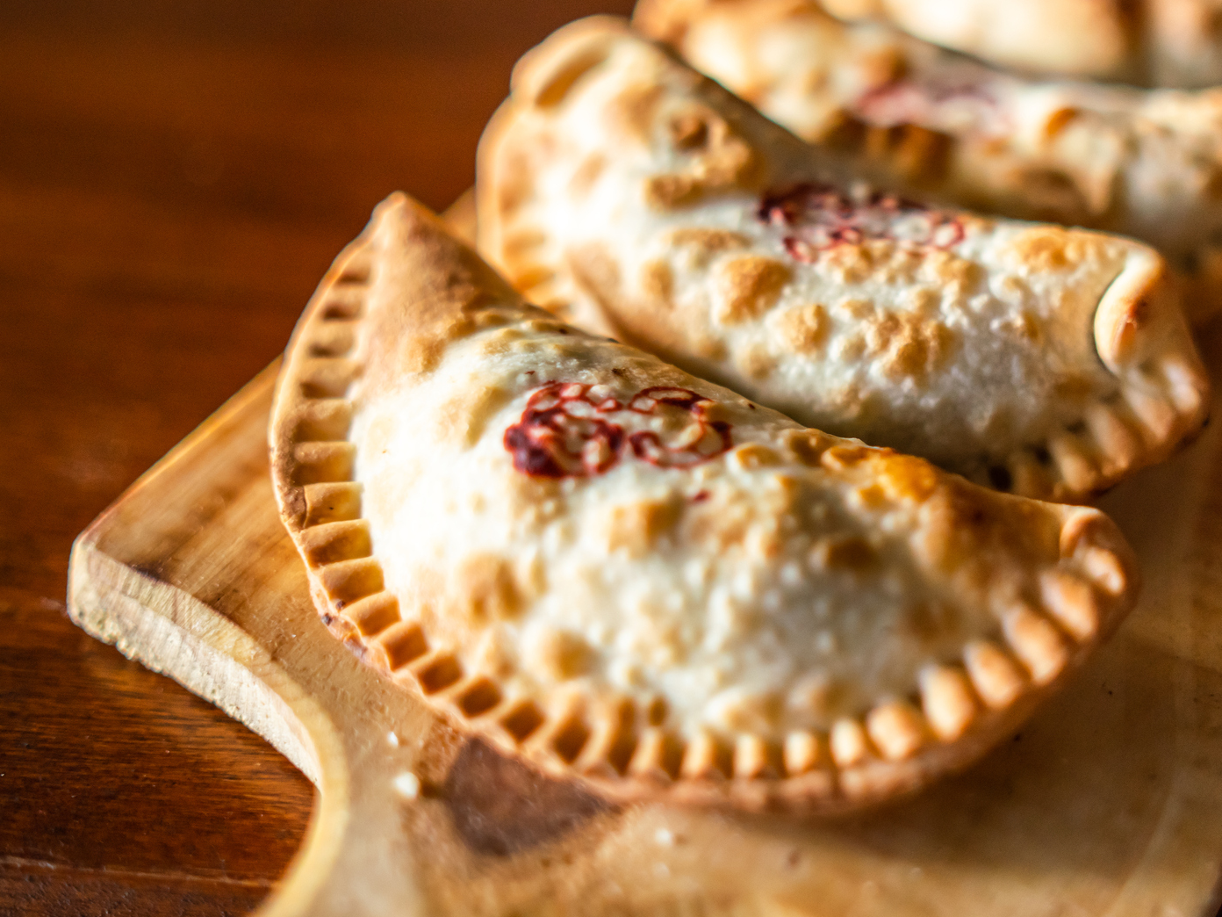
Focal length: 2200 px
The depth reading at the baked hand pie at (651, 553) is twelve inches.
